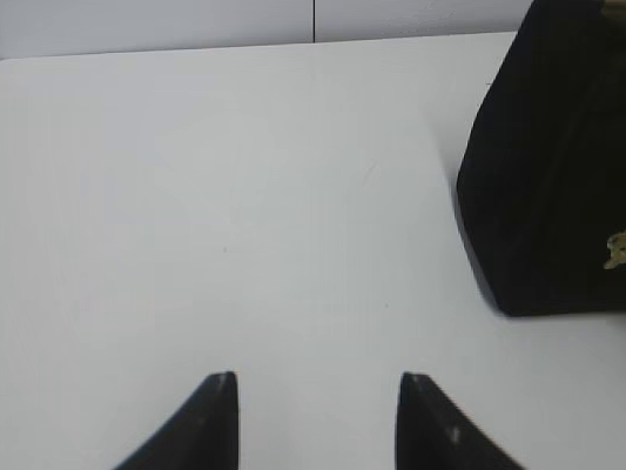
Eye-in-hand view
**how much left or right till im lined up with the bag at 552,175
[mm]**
Right: 128mm.

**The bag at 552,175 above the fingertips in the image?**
Yes.

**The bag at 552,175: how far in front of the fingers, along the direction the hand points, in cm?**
About 21.1cm.

